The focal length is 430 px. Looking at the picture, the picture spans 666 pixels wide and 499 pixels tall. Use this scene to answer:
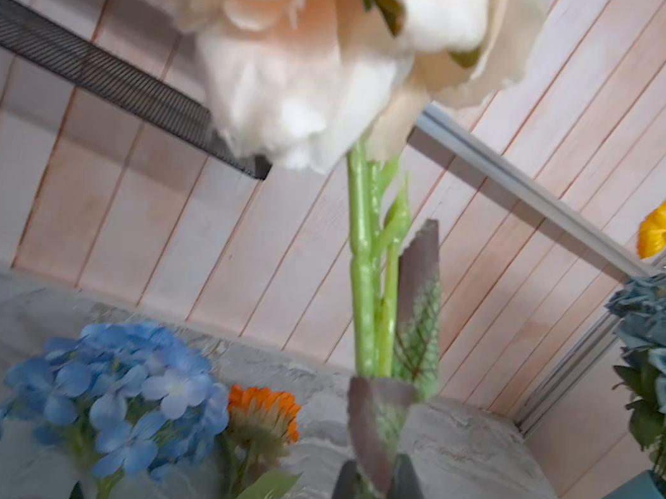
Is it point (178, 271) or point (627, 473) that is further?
point (627, 473)

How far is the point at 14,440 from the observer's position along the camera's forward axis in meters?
0.377

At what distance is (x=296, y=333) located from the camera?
0.666m

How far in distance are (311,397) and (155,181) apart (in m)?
0.327

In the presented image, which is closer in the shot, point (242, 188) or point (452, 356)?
point (242, 188)

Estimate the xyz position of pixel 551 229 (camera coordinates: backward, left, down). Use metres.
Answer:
(-0.674, -0.365, -0.031)

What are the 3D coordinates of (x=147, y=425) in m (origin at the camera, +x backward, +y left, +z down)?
(-0.310, 0.125, 0.112)

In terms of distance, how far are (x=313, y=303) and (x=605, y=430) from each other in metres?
0.591

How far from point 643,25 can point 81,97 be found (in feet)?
2.293

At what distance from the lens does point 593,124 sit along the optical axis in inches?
23.36

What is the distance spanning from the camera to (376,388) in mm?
81

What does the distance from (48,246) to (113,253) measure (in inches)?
2.61

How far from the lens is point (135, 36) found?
1.470ft

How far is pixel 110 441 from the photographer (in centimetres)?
30.0

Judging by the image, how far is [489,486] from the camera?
2.112 ft

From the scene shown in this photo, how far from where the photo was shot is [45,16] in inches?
15.23

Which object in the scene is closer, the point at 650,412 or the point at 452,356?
the point at 650,412

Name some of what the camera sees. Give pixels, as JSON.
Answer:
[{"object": "peach flower", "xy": [338, 11]}]
